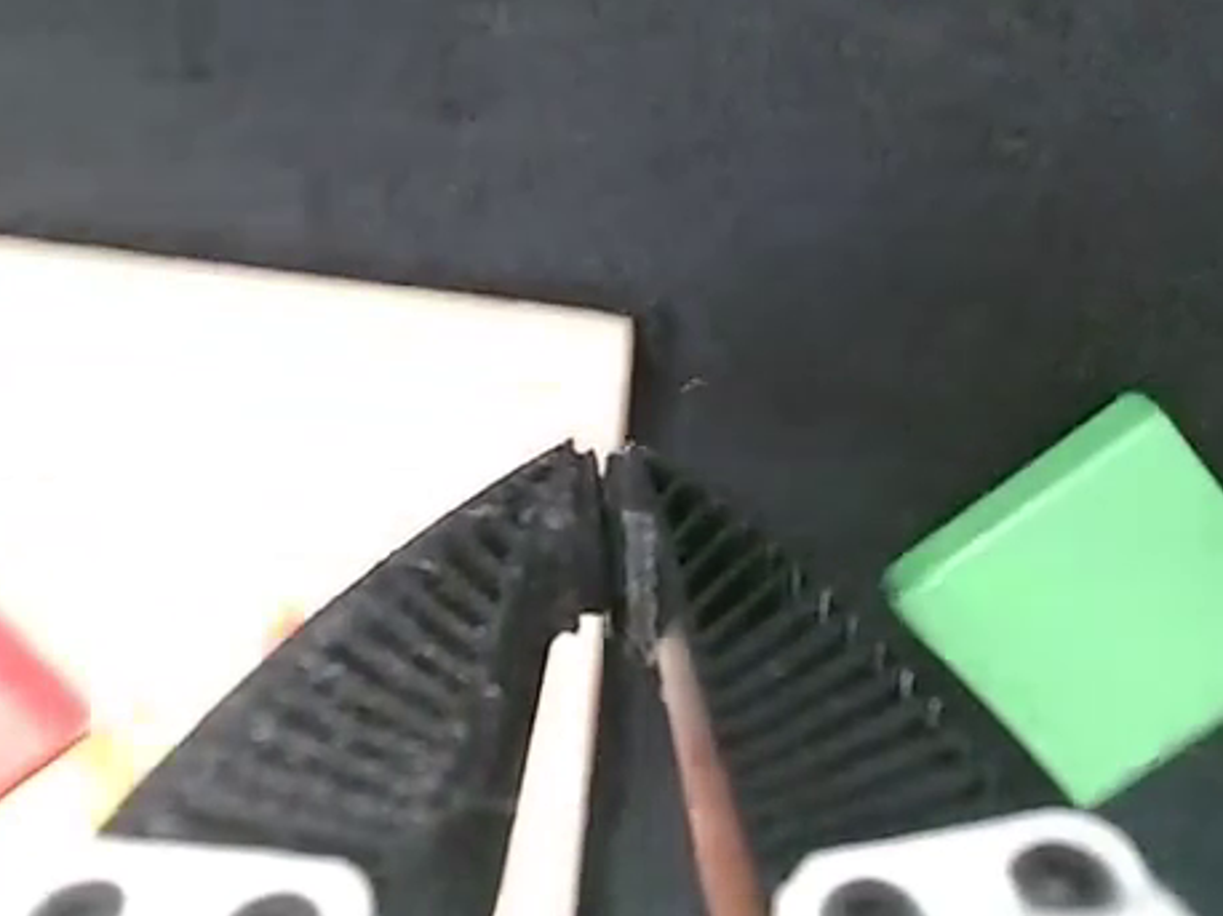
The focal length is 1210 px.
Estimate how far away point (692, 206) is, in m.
0.135
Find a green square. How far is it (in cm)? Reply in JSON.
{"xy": [1101, 599], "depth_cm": 13.3}
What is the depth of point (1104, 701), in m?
0.136
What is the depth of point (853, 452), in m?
0.141
